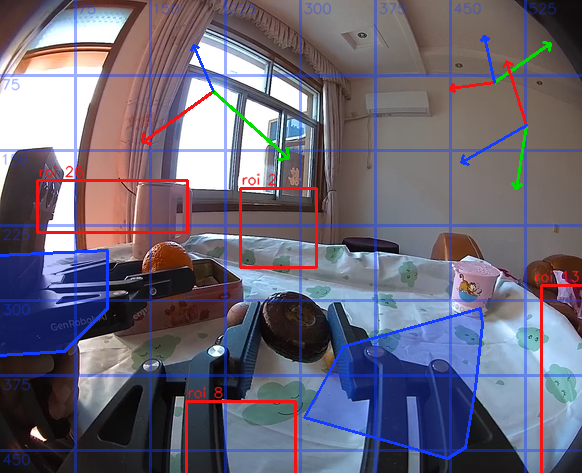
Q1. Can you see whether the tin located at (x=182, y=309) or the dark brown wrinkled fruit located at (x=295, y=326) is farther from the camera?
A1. tin

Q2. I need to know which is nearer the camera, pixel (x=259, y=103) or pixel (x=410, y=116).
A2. pixel (x=259, y=103)

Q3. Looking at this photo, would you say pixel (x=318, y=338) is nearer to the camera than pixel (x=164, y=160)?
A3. yes

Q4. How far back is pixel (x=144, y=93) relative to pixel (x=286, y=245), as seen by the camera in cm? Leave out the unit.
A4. 21.4

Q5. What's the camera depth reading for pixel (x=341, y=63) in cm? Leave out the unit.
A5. 199.2

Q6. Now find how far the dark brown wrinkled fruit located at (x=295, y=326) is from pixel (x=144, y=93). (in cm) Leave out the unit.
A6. 136.7

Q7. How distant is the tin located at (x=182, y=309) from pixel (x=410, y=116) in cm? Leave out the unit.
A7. 286.4

